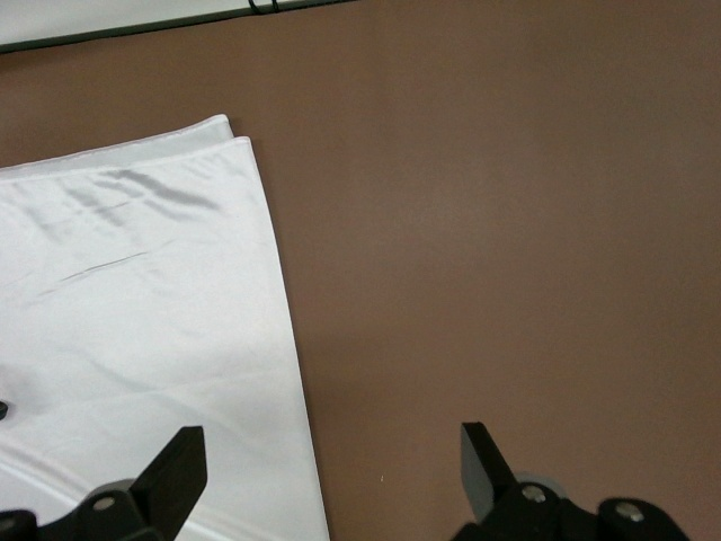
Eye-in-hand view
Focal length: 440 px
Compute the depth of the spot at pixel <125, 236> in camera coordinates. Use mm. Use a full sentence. Measured from the camera, the spot at pixel <125, 236> is 635 mm away.
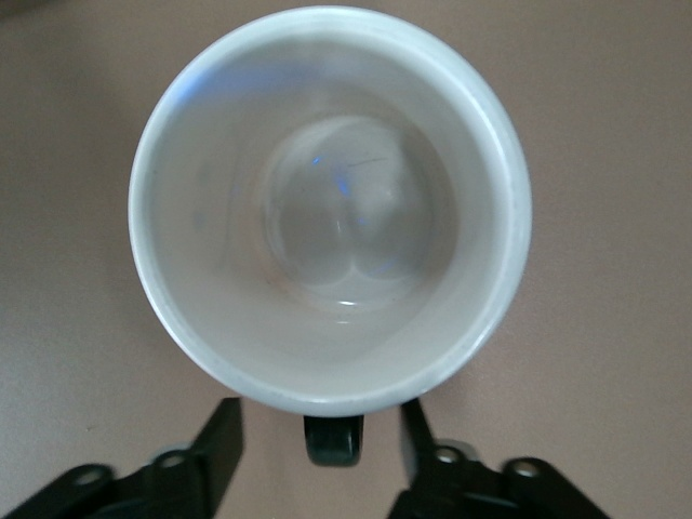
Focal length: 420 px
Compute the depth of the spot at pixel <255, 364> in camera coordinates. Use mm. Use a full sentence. Measured from the camera, the spot at pixel <255, 364> is 104 mm away.
